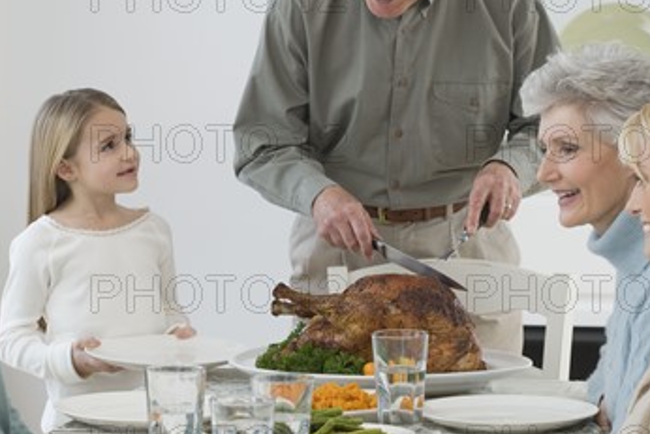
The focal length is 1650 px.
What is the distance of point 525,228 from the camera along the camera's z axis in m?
4.56

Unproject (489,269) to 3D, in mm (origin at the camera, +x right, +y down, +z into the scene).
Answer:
(323, 103, 3257)

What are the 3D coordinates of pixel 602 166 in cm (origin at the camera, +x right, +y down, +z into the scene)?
(42, -8, 253)

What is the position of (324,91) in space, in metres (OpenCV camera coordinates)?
(0.00, -0.26, 3.40)

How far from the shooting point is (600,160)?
8.32 feet

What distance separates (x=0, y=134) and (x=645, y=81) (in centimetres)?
278

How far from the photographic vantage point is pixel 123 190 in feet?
10.4

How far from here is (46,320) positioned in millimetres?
3125

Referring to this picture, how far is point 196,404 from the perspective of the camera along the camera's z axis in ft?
6.45

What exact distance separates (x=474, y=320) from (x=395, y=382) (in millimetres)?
979

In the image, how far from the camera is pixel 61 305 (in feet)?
10.1

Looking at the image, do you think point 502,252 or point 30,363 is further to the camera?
point 502,252

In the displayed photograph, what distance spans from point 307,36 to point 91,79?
170cm

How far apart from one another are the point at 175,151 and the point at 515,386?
2.38 meters

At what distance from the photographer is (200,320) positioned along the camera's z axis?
5.05 meters

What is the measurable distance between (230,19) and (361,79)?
1.63m

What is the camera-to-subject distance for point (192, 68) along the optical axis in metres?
4.90

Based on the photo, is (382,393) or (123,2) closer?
(382,393)

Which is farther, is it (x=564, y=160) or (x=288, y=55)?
(x=288, y=55)

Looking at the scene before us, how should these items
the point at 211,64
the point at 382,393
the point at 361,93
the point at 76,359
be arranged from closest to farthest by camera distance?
the point at 382,393
the point at 76,359
the point at 361,93
the point at 211,64

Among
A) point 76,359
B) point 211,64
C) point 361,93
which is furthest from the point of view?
point 211,64

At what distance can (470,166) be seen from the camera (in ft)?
11.0

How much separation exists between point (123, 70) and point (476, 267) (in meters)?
1.96
